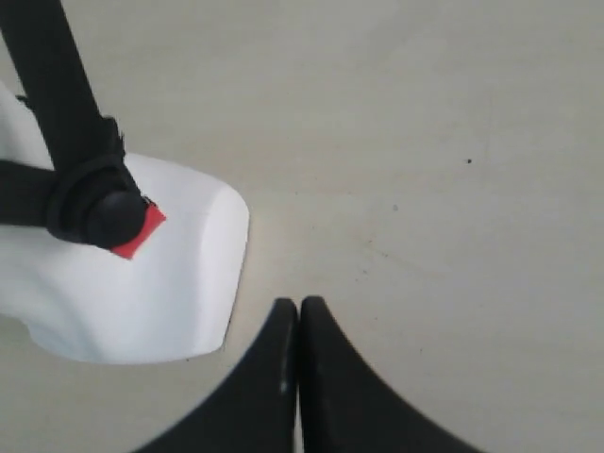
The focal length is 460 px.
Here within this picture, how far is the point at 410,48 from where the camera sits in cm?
37.2

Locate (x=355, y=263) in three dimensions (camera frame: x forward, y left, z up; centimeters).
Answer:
(32.2, -3.8, -3.9)

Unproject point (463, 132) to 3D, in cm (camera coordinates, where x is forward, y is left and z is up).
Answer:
(33.0, -11.5, 5.3)

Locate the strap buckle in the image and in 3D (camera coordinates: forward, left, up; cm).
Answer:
(93, 202), at (15.7, 6.9, 0.2)

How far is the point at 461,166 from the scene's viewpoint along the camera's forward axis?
322 millimetres

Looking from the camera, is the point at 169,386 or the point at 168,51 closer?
the point at 169,386

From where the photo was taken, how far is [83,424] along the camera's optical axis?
346 mm

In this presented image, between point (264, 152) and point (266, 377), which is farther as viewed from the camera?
point (264, 152)

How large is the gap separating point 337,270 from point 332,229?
1.21 inches

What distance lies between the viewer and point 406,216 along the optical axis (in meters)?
0.32

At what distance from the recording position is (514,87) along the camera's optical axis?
33.0cm

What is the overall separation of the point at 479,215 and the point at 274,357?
0.25m

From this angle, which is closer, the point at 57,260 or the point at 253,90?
the point at 57,260

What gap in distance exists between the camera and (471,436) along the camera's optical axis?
26.2 centimetres

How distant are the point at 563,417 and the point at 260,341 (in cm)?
23.3

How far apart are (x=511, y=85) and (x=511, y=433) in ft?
0.74

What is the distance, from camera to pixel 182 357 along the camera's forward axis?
30.5 cm

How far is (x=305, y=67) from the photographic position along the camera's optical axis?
0.40 m
